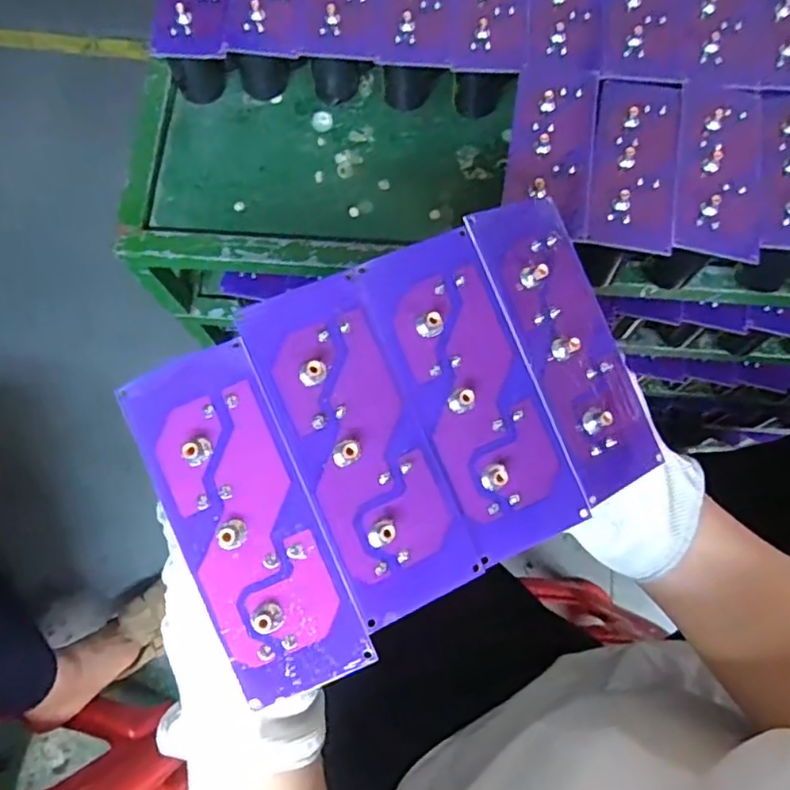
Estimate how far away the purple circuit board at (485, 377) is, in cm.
25.9
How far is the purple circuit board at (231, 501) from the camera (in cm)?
23.9
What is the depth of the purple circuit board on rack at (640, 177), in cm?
39.4
